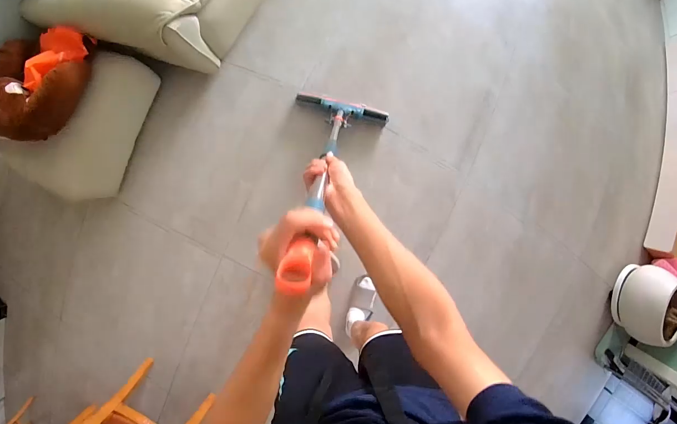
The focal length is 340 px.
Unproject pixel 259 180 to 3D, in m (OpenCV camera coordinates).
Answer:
(-0.328, -0.137, 1.405)

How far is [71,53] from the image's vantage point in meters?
0.887

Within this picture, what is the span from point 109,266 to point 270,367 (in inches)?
58.49

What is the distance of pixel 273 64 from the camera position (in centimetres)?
141.2

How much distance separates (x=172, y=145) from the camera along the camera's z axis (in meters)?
1.388

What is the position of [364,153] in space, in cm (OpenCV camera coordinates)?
(10.8, -24.2, 139.0)

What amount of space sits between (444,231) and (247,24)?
52.26 inches

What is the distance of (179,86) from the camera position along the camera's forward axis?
136.0 cm

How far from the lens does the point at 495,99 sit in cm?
145.6

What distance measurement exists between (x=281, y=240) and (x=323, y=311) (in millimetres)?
749

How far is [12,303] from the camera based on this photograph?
1396 millimetres

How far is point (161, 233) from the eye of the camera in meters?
1.394

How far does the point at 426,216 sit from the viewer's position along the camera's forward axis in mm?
1477

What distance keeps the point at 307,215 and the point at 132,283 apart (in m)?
1.483

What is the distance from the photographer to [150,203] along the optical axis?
139.8 centimetres

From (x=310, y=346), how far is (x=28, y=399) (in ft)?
7.742

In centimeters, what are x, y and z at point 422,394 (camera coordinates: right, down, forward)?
(15.3, 30.2, 51.0)
